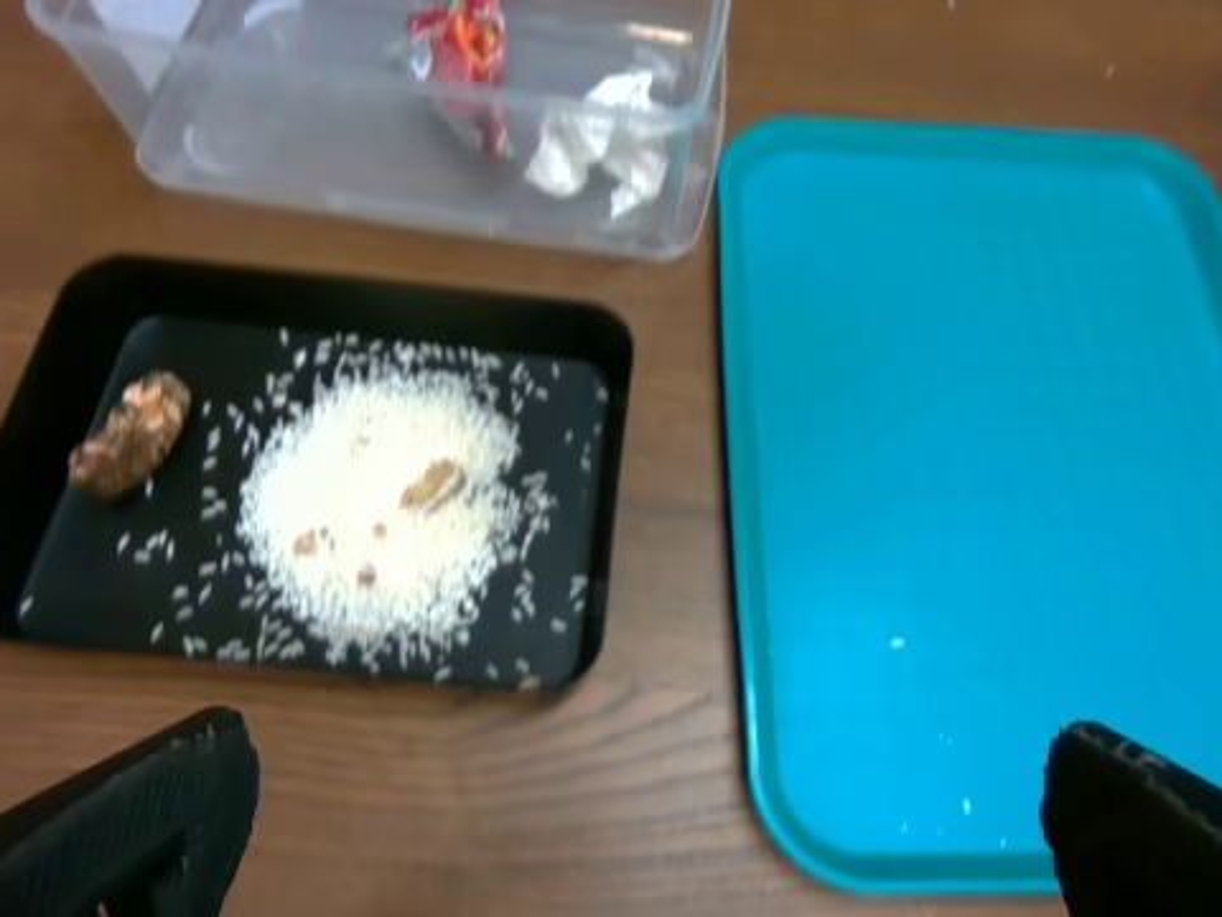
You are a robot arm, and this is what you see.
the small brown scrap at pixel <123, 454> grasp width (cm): 3
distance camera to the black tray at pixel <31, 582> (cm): 36
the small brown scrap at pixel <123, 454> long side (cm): 6
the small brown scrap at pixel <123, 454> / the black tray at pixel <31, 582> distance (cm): 7
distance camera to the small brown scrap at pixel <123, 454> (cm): 36
